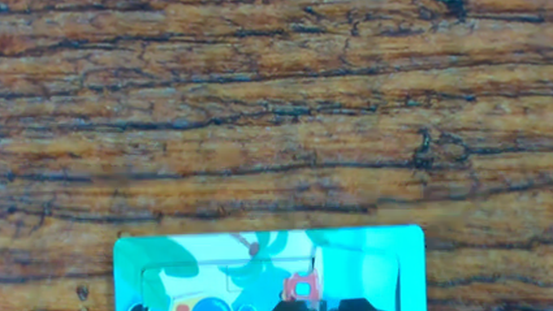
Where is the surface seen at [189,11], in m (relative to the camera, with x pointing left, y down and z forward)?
(0.042, -0.069, 0.288)

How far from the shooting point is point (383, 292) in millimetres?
278

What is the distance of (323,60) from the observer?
0.933ft

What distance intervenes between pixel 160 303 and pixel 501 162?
0.178 metres

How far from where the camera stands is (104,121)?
0.291 metres

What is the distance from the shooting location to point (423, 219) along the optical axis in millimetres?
282

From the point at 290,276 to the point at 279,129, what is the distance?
0.233 feet

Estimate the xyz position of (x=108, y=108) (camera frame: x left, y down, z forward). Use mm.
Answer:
(80, -22, 291)

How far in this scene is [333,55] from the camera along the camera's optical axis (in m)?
0.284

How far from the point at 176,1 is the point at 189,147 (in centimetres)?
7.0

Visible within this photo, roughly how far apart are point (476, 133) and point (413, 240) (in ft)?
0.199

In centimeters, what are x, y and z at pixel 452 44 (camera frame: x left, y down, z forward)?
(-8.5, -5.4, 28.0)

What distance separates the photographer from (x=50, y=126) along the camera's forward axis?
293 mm

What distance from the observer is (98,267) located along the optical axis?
292 mm

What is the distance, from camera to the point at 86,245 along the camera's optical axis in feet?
0.959

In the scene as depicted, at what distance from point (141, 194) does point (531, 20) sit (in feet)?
0.679

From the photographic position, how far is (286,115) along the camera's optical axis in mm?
286

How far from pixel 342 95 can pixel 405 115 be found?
32mm
